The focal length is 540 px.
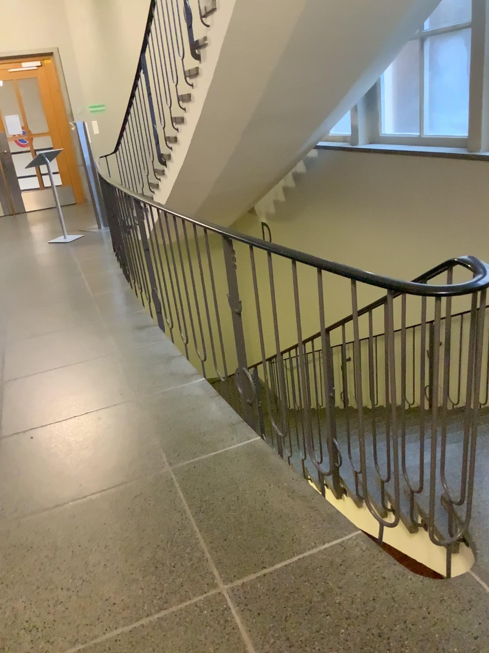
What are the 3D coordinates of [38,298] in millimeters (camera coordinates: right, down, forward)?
(-1786, -182, 4703)

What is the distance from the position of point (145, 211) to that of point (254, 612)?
8.37 feet

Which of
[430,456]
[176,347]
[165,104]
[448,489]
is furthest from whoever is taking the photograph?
[165,104]

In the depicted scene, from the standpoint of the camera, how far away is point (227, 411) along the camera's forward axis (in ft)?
8.71

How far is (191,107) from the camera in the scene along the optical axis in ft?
14.2

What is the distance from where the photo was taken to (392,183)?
4.90 m

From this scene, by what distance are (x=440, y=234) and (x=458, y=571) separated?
135 inches

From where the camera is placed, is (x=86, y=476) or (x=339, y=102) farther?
(x=339, y=102)

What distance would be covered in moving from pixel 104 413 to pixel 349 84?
314cm

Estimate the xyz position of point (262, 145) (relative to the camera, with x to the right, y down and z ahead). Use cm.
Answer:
(17, -158, 491)

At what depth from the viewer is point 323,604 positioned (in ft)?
5.16

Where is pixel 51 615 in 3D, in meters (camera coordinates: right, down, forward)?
(-0.59, 0.90, 1.65)

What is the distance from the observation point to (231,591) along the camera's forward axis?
165 cm

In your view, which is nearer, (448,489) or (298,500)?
(298,500)

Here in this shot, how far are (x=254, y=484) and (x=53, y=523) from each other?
770mm

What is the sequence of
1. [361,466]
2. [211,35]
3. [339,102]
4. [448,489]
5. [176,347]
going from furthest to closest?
[339,102]
[211,35]
[176,347]
[448,489]
[361,466]

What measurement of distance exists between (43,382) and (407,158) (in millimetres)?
3397

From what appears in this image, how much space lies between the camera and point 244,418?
100 inches

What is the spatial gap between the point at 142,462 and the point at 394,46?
10.9ft

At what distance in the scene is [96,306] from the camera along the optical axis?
4.32 m

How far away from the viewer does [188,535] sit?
6.20 feet

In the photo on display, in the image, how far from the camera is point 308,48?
3559 millimetres

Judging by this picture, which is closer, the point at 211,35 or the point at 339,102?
the point at 211,35
